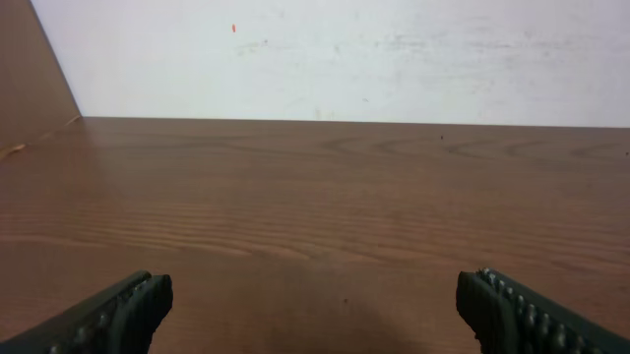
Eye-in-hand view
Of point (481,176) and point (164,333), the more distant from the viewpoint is point (481,176).
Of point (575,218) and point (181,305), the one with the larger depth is point (575,218).
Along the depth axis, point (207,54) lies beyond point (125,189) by 5.5 inches.
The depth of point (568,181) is 17.0 inches.
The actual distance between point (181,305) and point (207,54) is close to 17.7 inches.
